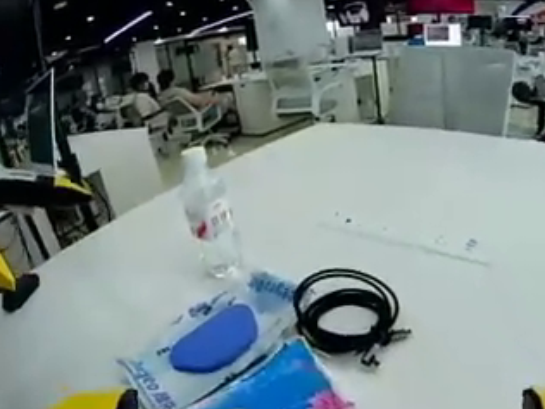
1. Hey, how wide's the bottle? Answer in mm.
55 millimeters
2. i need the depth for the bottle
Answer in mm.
448 millimeters
